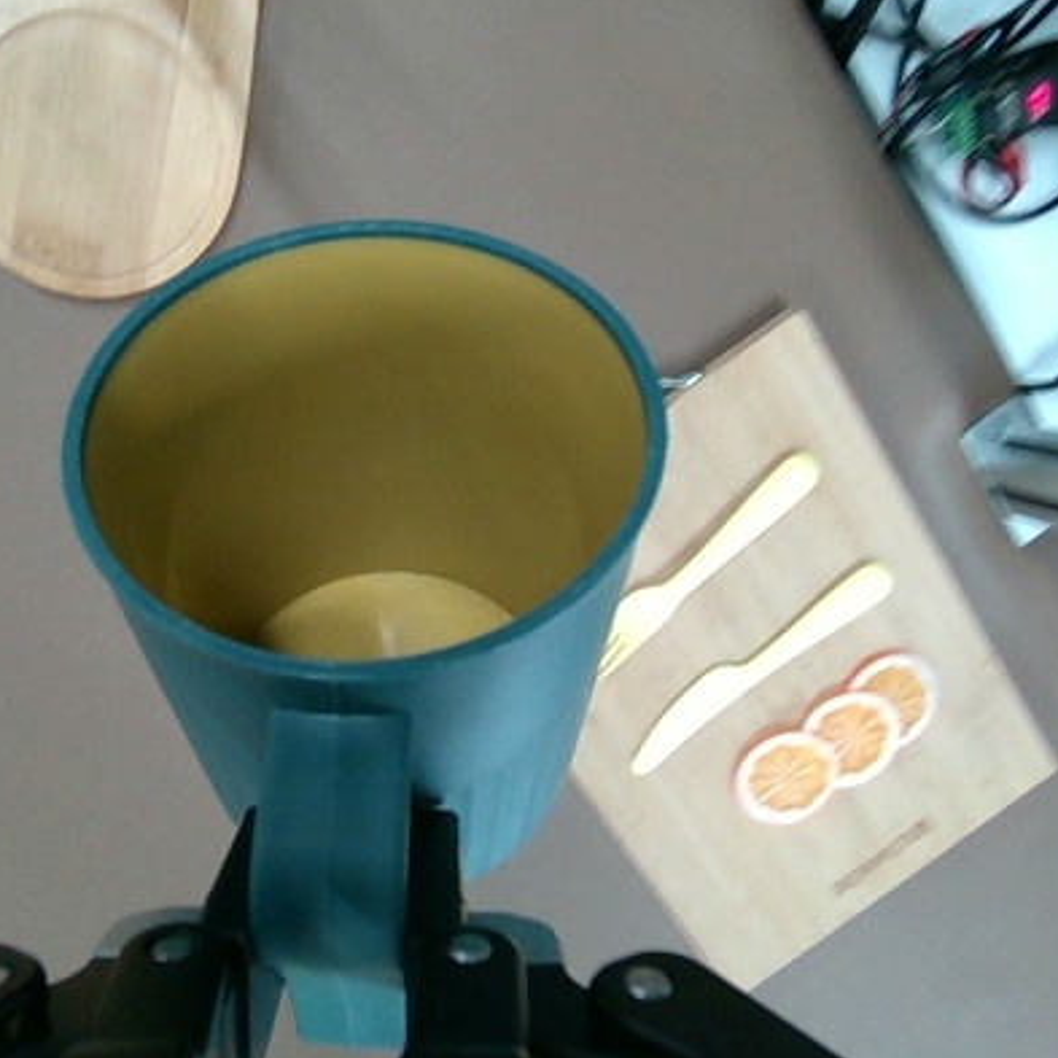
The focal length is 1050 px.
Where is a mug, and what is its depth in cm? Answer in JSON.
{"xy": [364, 456], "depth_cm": 20.7}
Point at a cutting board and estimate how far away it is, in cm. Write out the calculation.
Location: (755, 892)
Endpoints: (576, 782), (929, 540)
Size in the image = √((929 - 576)² + (782 - 540)²) = 428 px
Real size ≈ 23.9 cm
Distance = focal length × real size / size in the image = 1050 × 23.9 / 428 = 58.6 cm
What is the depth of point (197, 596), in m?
0.196
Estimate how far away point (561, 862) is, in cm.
60.4
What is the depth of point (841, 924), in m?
0.625
